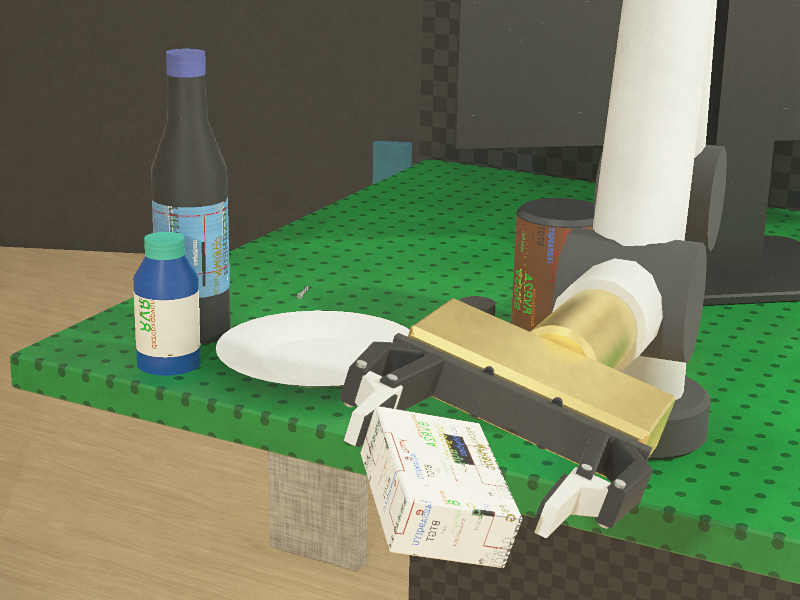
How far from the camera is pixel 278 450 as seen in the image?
1.05m

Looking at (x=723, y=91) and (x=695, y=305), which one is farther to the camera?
(x=723, y=91)

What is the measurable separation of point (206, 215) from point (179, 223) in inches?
0.86

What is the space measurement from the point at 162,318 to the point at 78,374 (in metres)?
0.09

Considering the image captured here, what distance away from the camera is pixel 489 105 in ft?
4.17

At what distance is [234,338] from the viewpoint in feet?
3.78

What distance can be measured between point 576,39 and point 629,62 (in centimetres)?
42.3

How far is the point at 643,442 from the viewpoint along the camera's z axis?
0.64 meters

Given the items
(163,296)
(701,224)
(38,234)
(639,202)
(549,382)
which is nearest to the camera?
(549,382)

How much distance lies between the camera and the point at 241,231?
4.34 m

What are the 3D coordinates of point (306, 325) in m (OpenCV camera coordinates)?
(-0.076, 0.021, 1.191)

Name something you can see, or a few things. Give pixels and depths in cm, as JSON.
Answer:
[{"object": "bottle", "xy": [194, 188], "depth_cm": 113.1}]

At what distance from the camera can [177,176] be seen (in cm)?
112.8

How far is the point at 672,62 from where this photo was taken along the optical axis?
843 millimetres

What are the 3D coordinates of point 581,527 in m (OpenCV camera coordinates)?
(0.119, 0.149, 0.953)

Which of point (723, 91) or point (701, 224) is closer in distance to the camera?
point (701, 224)

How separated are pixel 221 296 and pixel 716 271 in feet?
1.52

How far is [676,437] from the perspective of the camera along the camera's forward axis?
38.63 inches
